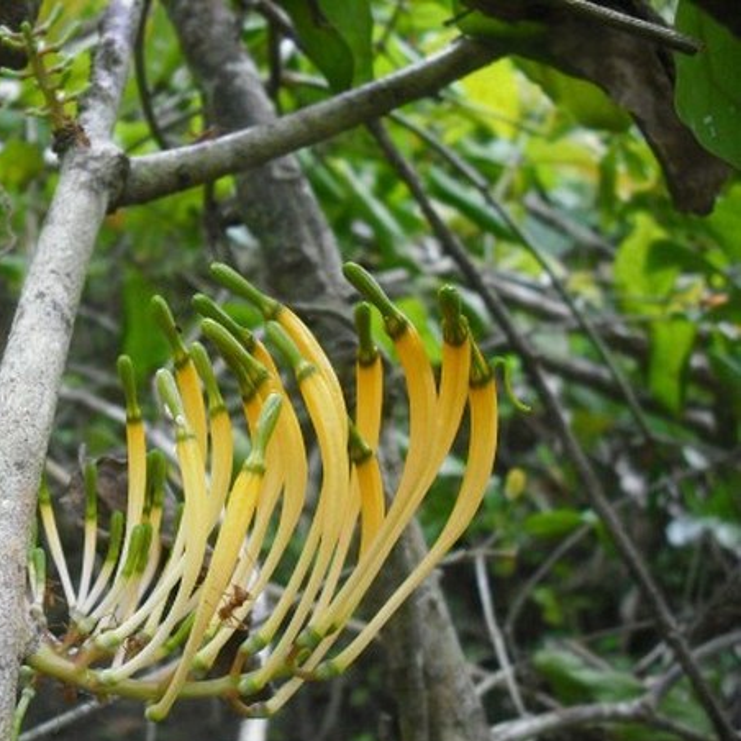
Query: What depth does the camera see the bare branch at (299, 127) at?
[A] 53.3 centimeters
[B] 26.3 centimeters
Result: [B]
